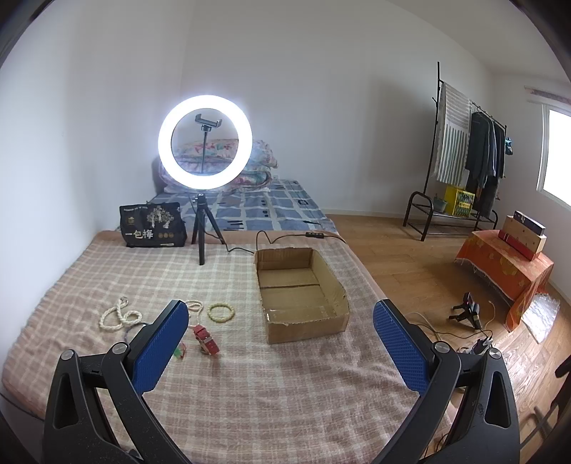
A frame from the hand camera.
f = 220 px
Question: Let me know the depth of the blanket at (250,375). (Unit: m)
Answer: I'd estimate 0.316m.

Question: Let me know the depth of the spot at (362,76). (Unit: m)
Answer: I'd estimate 1.450m.

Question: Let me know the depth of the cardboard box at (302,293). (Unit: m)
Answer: I'd estimate 0.518m.

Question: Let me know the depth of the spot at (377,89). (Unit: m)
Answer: I'd estimate 1.504m.

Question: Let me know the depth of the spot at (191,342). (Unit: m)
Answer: I'd estimate 0.362m.

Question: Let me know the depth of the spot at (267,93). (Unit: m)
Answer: I'd estimate 1.479m.

